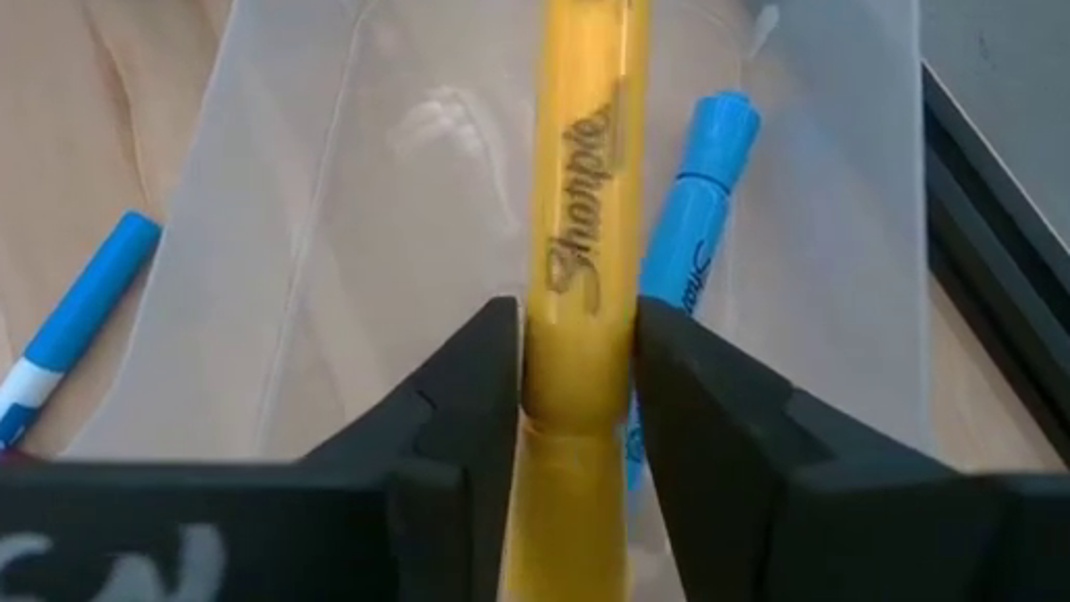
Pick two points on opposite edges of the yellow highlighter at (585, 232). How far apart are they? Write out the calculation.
Physical size ~ 1.5 cm
Endpoints: (533, 230), (639, 235)
Size in the image = sqrt((639 - 533)**2 + (235 - 230)**2) = 106 px
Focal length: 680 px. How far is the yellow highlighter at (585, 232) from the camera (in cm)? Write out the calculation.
Depth = focal length * physical size / size in the image = 680 * 1.5 / 106 = 9.6 cm
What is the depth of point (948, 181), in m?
0.177
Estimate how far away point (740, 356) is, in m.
0.083
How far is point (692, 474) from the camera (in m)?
0.079
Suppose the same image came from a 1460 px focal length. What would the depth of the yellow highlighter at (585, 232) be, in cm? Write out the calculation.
Depth = focal length * physical size / size in the image = 1460 * 1.5 / 106 = 20.7 cm
